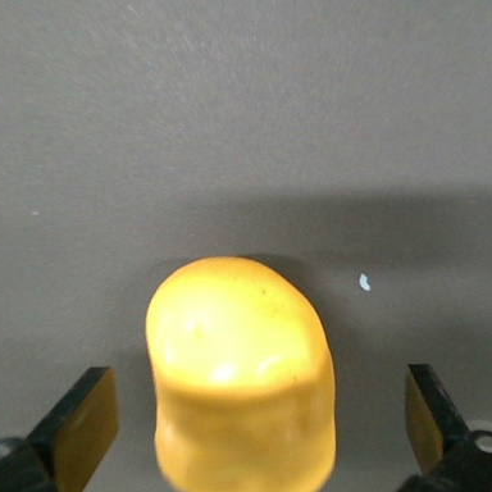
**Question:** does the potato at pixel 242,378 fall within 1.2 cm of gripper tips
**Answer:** No.

